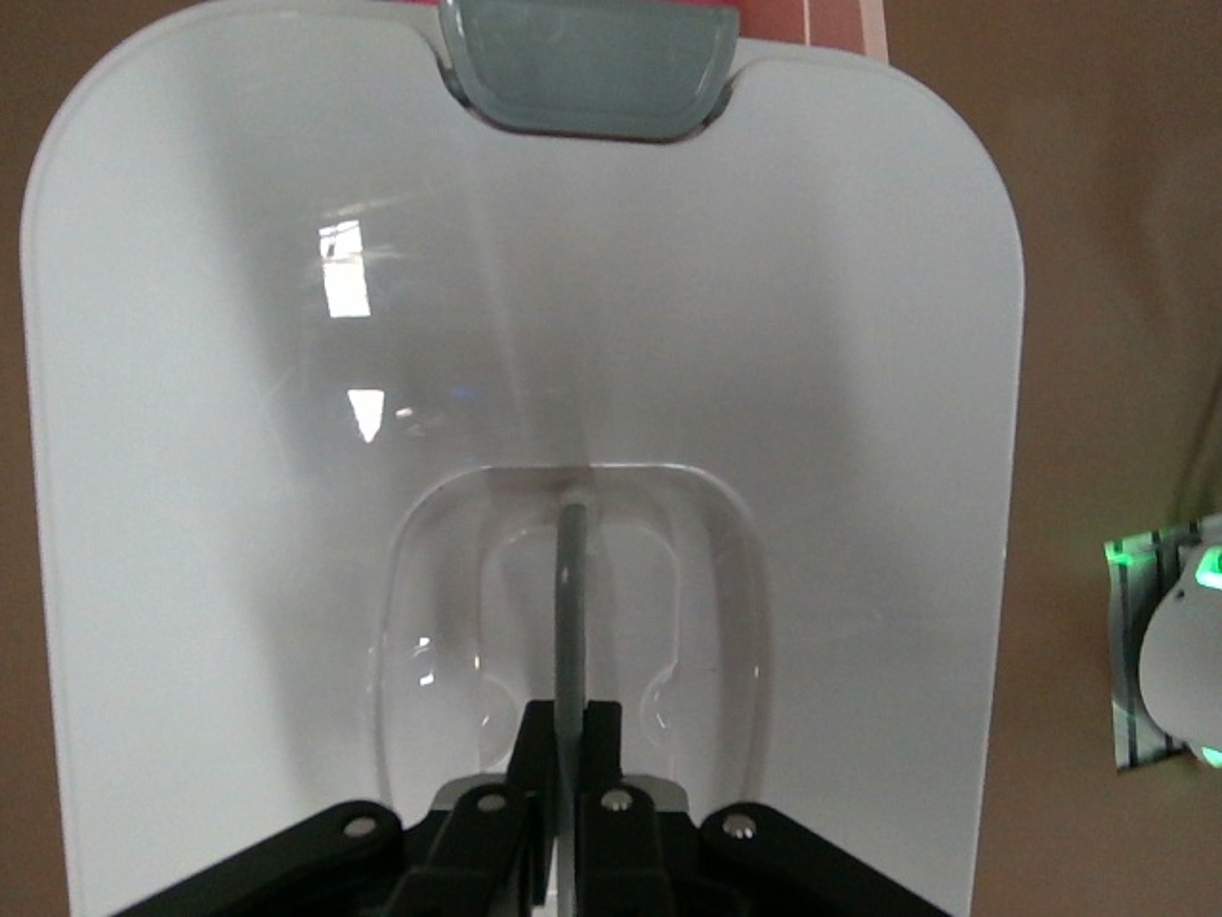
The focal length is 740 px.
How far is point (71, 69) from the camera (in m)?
0.358
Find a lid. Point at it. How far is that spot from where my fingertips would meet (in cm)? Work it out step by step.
Where the fingertips would meet: at (570, 746), depth: about 16.4 cm
Lid: at (287, 476), depth: about 18.1 cm
Ahead = object depth - fingertip depth = 18.1 - 16.4 = 1.7 cm
Right of the fingertips: about -7.1 cm
Down from the fingertips: about -6.0 cm
Total distance = sqrt(ahead^2 + right^2 + down^2) = sqrt(1.7^2 + (-7.1)^2 + (-6.0)^2) = 9.4 cm
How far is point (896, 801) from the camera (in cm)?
20.7
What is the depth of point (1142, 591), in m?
0.577
